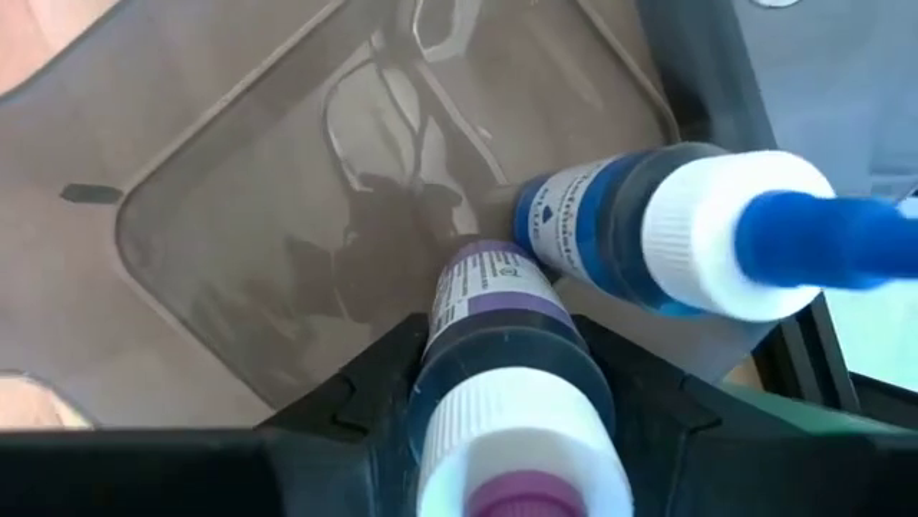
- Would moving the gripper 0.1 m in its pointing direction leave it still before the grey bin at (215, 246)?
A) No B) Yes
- A)
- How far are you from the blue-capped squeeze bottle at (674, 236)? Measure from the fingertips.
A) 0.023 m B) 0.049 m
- B)
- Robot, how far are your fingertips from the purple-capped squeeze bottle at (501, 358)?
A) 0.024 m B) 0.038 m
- B)
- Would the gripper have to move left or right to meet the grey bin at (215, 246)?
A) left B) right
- A)
